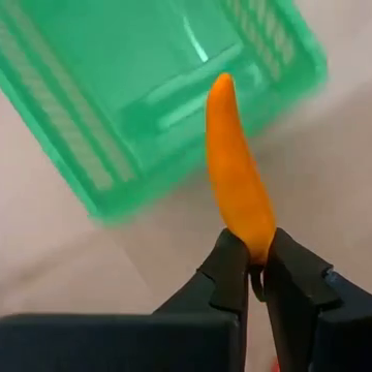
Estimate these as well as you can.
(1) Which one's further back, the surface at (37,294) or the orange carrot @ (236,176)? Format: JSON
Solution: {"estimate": "surface at (37,294)"}
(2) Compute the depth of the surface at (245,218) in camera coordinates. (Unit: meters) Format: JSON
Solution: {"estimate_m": 0.092}
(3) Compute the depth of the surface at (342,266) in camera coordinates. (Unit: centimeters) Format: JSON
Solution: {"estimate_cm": 18.1}
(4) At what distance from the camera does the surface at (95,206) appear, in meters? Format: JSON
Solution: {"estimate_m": 0.141}
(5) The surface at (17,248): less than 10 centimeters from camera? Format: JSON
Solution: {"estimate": false}
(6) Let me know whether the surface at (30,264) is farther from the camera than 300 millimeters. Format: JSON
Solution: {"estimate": false}
